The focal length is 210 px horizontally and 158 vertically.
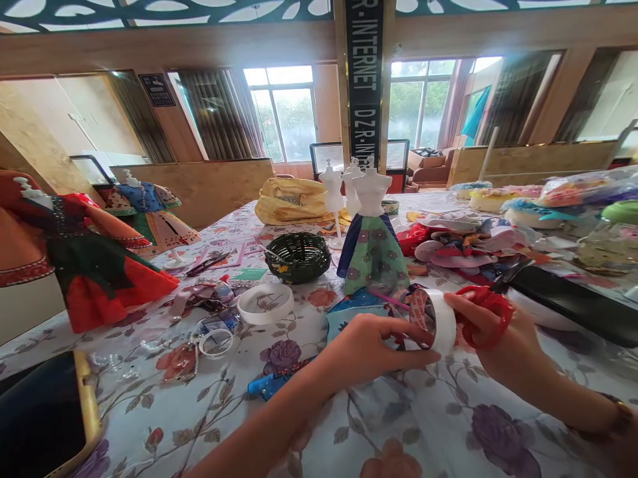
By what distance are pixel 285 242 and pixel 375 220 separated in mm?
208

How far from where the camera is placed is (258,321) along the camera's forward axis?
0.319 metres

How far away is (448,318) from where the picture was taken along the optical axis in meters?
0.182

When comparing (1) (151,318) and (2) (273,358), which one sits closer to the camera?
(2) (273,358)

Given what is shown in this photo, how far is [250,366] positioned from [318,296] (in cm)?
15.0

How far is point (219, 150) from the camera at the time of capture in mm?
2559

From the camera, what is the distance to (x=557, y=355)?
20.5 cm

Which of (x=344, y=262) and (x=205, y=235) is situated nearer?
(x=344, y=262)

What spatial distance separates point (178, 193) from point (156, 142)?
2.703 ft

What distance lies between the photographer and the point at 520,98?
190.5 cm

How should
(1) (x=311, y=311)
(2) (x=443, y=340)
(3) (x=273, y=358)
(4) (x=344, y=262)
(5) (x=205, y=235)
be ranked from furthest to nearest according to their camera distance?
(5) (x=205, y=235) → (4) (x=344, y=262) → (1) (x=311, y=311) → (3) (x=273, y=358) → (2) (x=443, y=340)

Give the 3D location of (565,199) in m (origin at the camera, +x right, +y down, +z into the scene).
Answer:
(0.601, -0.128, 0.459)

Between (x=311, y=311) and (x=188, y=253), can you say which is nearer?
(x=311, y=311)

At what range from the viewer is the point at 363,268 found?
32.3 centimetres

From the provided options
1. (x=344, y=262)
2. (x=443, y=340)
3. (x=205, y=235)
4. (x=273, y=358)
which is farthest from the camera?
(x=205, y=235)

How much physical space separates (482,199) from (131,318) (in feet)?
3.329

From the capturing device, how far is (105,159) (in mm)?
2779

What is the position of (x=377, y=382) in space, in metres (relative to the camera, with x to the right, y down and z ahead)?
(0.060, 0.195, 0.206)

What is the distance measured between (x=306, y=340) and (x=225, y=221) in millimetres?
737

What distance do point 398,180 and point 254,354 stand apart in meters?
3.246

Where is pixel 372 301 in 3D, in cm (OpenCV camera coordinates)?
(8.2, 12.6, 31.4)

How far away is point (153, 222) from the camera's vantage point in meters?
0.475

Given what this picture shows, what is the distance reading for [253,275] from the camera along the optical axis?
41.9 cm
